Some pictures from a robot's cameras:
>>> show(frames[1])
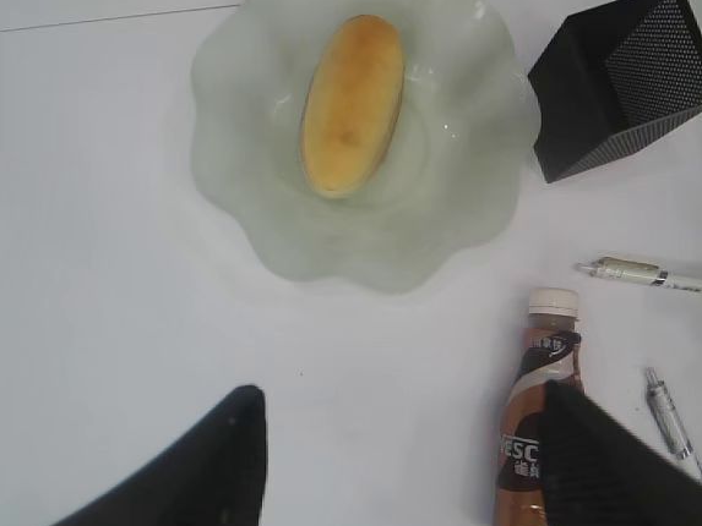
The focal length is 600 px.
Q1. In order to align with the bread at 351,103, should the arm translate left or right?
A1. left

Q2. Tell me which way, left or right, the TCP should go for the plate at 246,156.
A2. left

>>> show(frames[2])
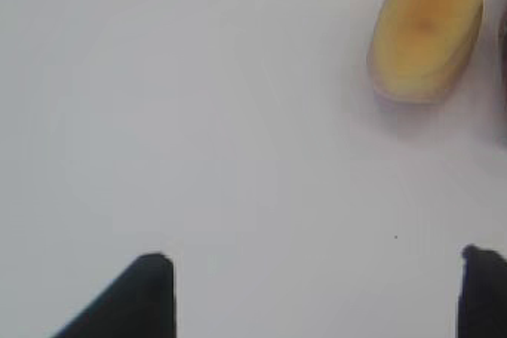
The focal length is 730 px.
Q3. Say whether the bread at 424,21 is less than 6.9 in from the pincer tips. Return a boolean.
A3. false

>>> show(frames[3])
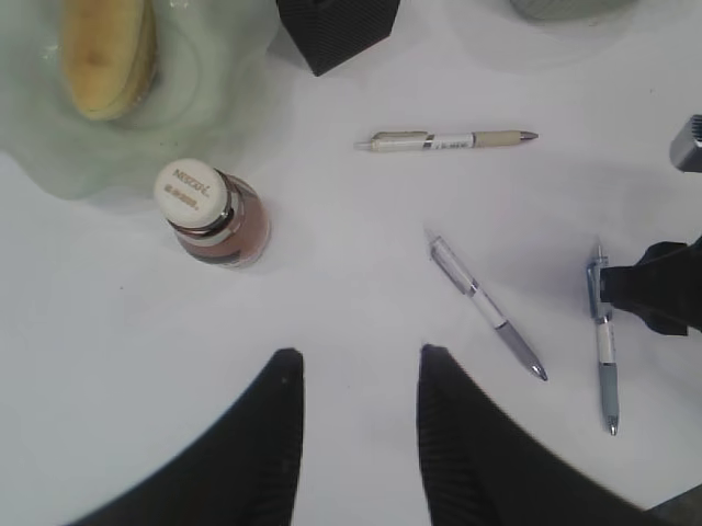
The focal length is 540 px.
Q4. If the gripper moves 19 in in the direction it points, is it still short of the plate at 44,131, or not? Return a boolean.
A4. false

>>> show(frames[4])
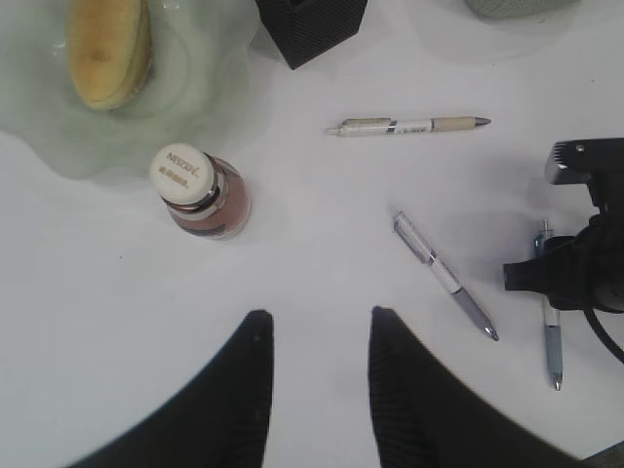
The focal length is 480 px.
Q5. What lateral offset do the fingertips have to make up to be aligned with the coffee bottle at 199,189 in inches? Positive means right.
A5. -2.5

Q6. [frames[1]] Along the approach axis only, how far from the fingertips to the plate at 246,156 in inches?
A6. 11.6

